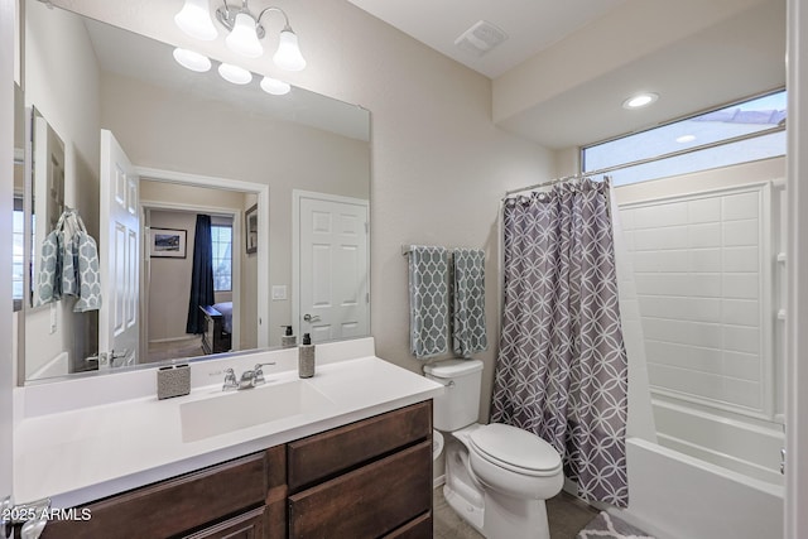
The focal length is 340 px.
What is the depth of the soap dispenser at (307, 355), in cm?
136.8
